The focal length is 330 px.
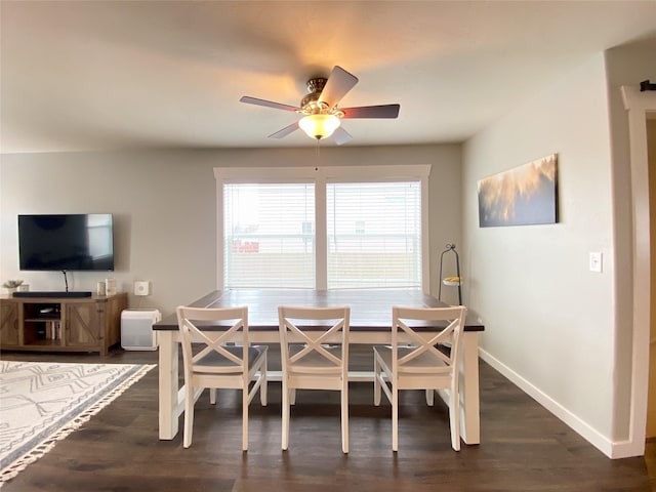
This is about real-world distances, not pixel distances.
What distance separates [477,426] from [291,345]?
6.64 ft

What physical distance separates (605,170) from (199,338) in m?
2.70

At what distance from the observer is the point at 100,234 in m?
4.04

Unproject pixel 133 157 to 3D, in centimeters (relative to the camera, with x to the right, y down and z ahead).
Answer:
(-247, -113, 415)

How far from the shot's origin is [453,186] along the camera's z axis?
4.06 m

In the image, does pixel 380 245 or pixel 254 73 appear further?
pixel 380 245

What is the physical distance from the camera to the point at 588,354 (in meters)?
2.12

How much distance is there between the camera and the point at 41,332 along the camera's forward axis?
3.97 meters

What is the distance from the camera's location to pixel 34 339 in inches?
153

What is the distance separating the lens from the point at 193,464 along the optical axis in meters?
1.92

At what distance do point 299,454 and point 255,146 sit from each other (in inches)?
130

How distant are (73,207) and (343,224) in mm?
3490

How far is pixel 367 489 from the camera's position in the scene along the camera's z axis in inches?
68.0

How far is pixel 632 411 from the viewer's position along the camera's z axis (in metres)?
1.94

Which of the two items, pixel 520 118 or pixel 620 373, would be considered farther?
pixel 520 118

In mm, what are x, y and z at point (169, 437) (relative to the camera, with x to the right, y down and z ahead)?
(-1046, 1263, 2154)

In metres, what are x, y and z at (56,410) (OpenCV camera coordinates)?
(-2.11, 1.28, 2.53)

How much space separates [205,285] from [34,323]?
2.03m

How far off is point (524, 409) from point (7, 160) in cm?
636

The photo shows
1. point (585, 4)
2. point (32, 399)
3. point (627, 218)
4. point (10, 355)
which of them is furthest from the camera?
point (10, 355)

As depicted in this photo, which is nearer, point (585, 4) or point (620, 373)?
point (585, 4)

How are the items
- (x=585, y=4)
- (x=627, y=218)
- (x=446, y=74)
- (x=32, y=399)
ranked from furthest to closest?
(x=32, y=399), (x=446, y=74), (x=627, y=218), (x=585, y=4)

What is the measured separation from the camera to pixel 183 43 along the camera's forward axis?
187 centimetres
